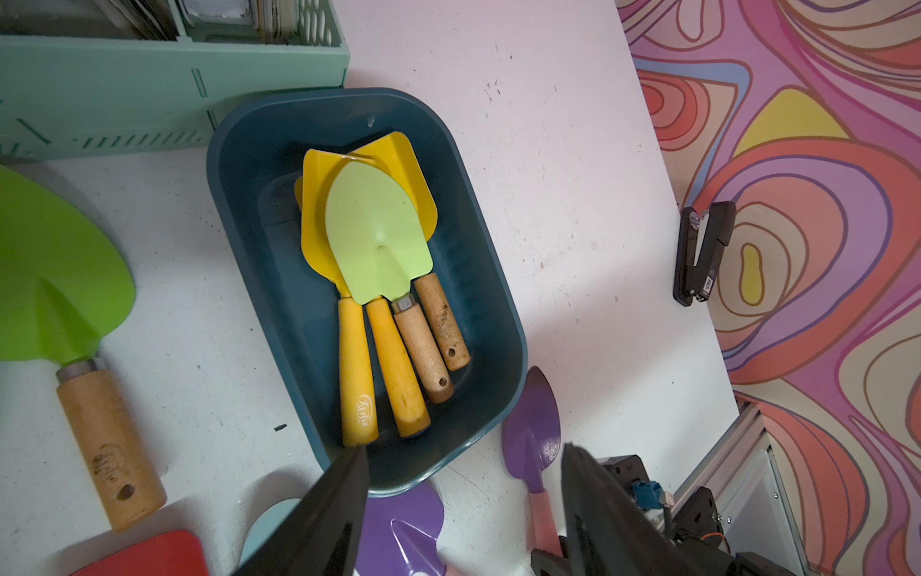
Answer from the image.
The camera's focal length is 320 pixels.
How distant is the purple shovel at (533, 424) from the gripper fingertips in centimetres? Format: JSON
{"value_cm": 26}
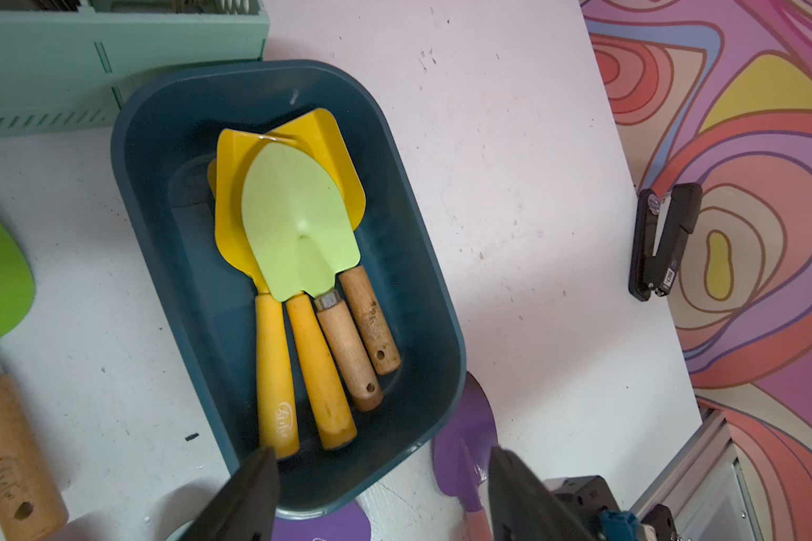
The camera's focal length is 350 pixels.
How distant is the box at (436, 311) from the gripper fingertips in centimetres? Format: JSON
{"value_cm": 17}
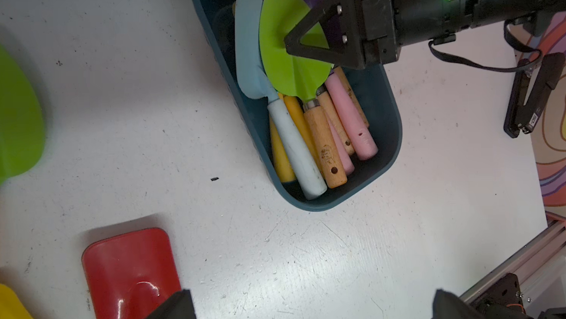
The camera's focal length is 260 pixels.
How distant is the red shovel from the gripper fingertips in centimetres? Format: JSON
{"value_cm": 21}
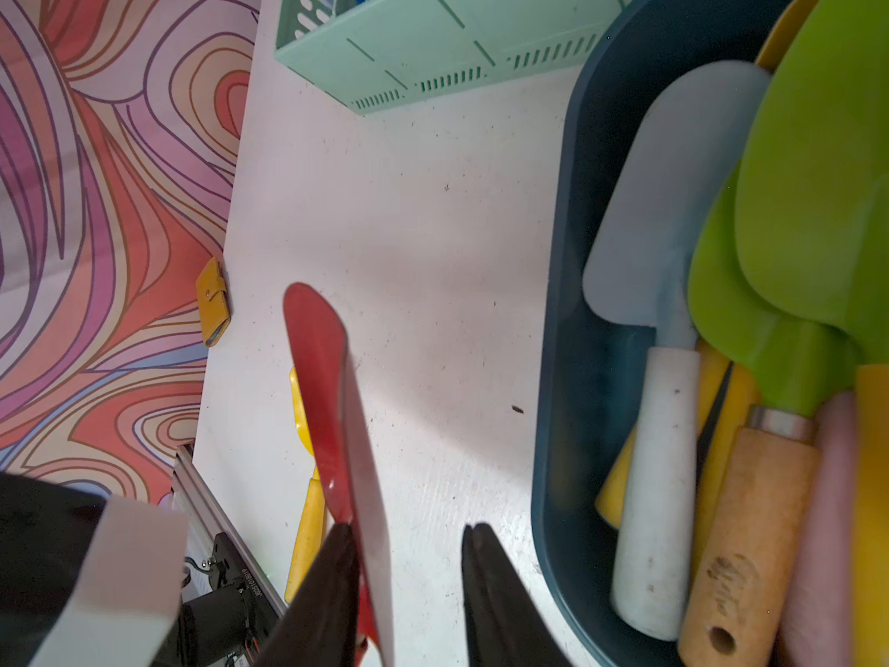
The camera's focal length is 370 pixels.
How distant is the storage box at (567, 346) from the gripper fingertips in centimetres? Format: JSON
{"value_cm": 10}
